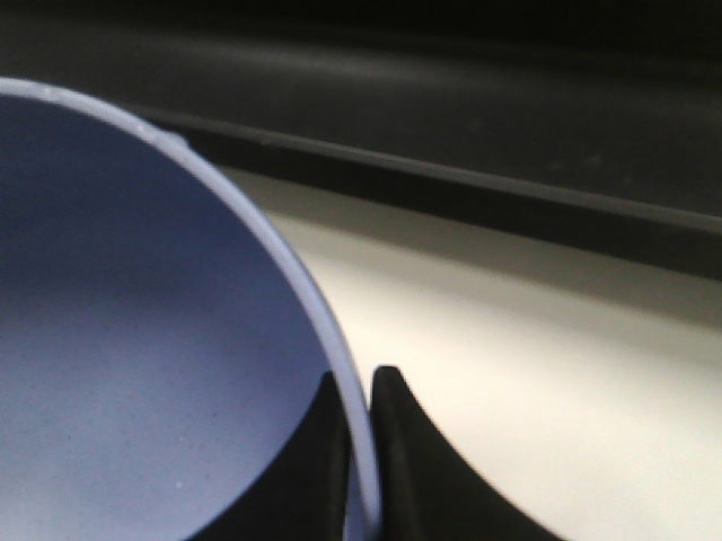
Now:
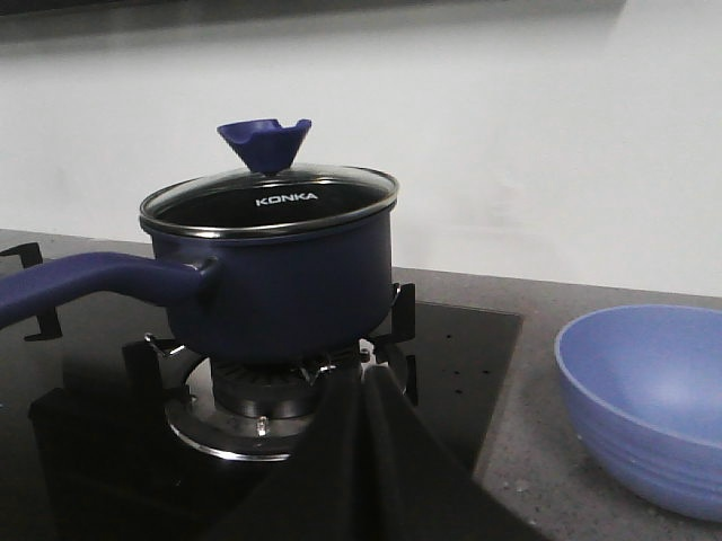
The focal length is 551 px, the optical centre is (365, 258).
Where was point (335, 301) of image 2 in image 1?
out of view
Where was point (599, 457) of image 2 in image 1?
out of view
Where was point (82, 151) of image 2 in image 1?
out of view
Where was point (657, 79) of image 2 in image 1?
out of view
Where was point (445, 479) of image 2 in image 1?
on the gripper
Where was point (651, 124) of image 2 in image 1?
out of view
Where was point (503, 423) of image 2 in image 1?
out of view
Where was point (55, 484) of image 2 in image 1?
out of view
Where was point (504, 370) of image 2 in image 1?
out of view
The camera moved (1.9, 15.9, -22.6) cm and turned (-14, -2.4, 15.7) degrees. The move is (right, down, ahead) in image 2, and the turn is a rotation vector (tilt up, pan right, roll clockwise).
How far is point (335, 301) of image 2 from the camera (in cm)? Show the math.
Match in image 1: out of view, so can't triangulate
Depth ≈ 33.1 cm
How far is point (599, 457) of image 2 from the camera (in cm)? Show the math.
Match in image 1: out of view, so can't triangulate
Depth ≈ 27.2 cm
